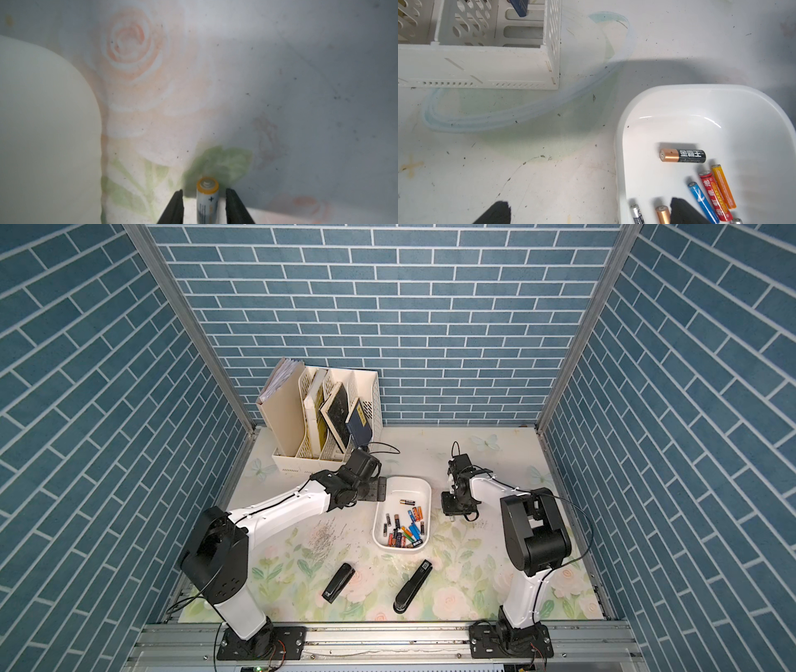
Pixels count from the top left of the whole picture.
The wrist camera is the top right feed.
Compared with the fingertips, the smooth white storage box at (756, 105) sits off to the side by 16.2 cm to the right.
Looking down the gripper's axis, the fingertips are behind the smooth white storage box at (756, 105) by 9.1 cm.
